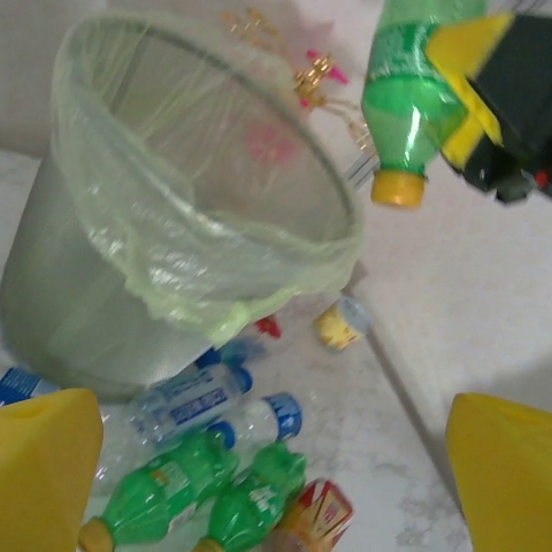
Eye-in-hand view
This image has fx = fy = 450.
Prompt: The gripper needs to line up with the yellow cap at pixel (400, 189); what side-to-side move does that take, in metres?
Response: For the yellow cap at pixel (400, 189): 0.070 metres right.

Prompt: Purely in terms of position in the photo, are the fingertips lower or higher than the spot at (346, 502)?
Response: The fingertips are higher in the photo.

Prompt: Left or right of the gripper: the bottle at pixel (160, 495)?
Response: Going by the photo, left.

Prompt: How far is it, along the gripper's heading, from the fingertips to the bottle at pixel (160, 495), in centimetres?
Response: About 16.3 centimetres along the axis.

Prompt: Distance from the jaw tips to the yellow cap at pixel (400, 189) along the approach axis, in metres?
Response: 0.180 metres or so.

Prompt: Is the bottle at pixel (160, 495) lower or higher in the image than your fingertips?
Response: In the image, the bottle at pixel (160, 495) appears lower than the fingertips.

